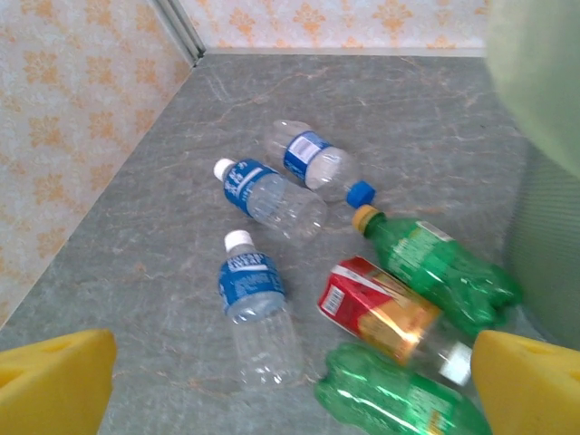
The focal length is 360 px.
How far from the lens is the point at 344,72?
0.55 metres

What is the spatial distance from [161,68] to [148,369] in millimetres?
580

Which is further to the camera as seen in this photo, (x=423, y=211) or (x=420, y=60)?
(x=420, y=60)

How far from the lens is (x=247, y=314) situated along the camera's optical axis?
0.33m

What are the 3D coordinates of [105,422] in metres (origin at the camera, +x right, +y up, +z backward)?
(-0.203, -0.225, -0.379)

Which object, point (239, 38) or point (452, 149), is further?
point (239, 38)

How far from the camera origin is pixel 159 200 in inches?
20.91

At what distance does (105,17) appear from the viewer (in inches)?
23.65

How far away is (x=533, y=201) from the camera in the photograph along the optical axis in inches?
9.17

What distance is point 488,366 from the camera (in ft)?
0.28

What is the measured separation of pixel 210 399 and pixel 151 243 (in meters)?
0.23

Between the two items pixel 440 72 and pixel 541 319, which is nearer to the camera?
pixel 541 319

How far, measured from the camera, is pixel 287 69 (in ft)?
1.96

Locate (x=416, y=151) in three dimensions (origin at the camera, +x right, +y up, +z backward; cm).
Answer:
(14.9, 7.6, -42.9)

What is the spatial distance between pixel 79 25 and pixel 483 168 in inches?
25.16

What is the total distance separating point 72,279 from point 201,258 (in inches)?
8.42

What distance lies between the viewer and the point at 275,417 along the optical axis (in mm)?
328

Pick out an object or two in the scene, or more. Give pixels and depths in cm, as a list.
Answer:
- green bottle [439,267]: 29.3 cm
- red-labelled bottle [385,313]: 28.6 cm
